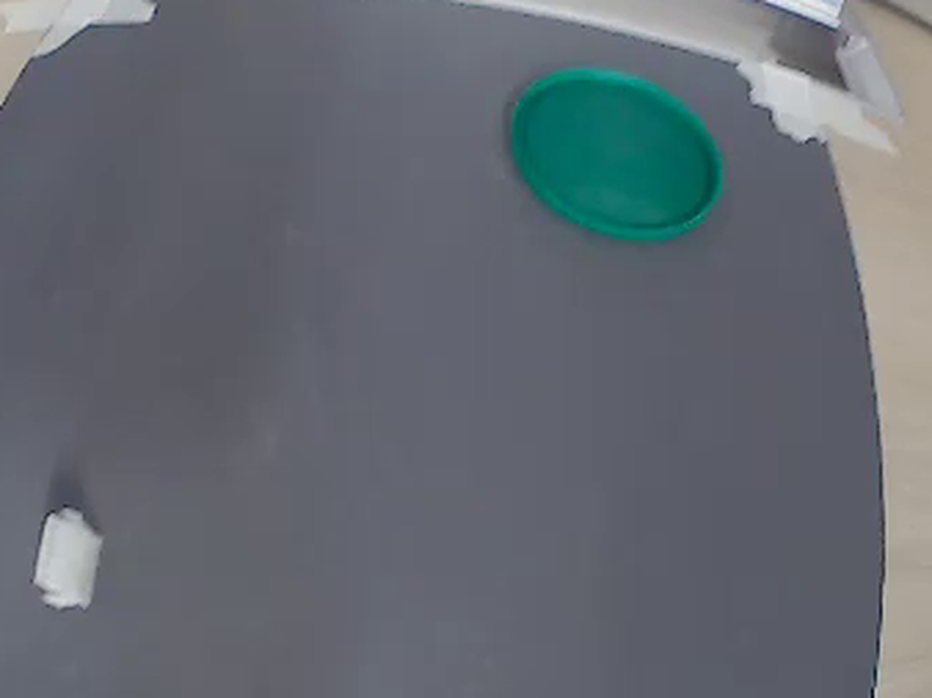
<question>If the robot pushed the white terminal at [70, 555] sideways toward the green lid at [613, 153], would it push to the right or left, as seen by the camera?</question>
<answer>Right</answer>
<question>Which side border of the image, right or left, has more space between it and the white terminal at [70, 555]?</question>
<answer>Right</answer>
